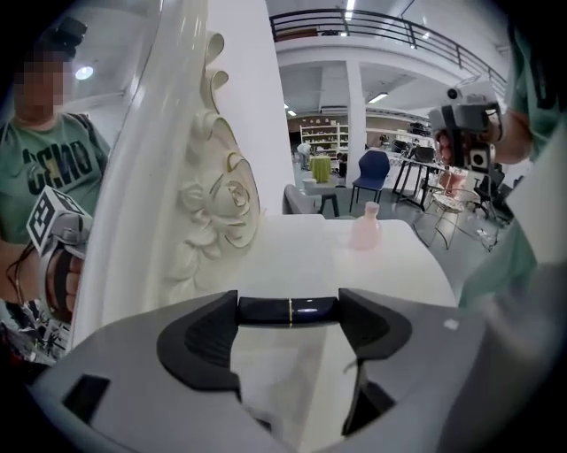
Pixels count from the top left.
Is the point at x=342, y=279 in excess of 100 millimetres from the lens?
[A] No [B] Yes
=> [B]
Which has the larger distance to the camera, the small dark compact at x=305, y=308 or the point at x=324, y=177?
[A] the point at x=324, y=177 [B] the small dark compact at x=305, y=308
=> [A]
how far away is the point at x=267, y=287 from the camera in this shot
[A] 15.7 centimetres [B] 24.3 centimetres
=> [A]
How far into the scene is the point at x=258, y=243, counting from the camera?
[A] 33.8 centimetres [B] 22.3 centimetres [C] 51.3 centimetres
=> [B]
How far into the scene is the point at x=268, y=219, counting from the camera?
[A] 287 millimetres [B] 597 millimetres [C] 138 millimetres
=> [A]
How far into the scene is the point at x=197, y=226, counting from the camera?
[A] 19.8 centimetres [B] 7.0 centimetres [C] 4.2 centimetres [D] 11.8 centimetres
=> [D]
